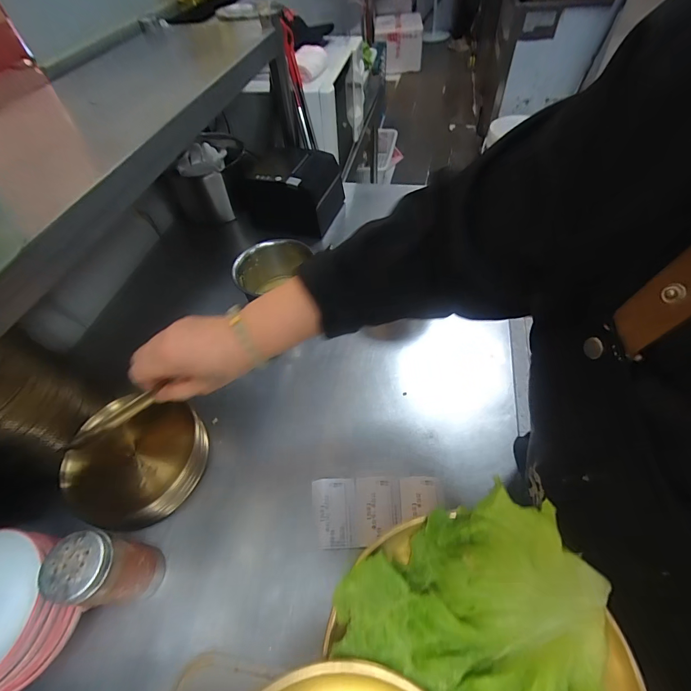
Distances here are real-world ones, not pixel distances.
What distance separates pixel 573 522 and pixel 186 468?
44.3 centimetres

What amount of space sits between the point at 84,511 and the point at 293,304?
1.123 feet

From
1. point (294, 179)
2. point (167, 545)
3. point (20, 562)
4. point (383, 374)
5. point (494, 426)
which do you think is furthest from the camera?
point (294, 179)

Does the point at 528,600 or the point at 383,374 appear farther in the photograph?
the point at 383,374

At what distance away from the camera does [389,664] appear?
19.8 cm

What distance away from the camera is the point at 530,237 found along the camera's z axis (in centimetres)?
25.5

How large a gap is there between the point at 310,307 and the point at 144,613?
38.8 centimetres

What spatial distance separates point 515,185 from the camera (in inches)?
9.40

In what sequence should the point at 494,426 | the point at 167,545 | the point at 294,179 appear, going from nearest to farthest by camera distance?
the point at 167,545 < the point at 494,426 < the point at 294,179

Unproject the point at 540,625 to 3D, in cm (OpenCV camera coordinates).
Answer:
(11.1, 15.9, 20.0)

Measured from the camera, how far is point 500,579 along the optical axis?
0.688ft

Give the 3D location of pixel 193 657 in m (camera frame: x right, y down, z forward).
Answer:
(-0.156, 0.320, 0.363)

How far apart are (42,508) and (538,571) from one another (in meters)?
0.573

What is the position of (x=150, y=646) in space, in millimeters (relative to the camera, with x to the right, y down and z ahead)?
(-208, 320, 375)

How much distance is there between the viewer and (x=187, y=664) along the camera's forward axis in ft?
1.177

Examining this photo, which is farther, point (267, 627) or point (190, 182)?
point (190, 182)

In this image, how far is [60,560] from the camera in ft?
1.051

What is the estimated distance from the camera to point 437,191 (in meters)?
0.294

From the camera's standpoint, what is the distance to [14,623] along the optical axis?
1.126 feet

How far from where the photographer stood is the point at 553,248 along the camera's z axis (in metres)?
0.254

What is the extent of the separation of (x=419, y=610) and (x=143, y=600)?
356mm

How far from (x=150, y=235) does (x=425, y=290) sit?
75.2 centimetres

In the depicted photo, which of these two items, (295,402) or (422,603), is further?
(295,402)
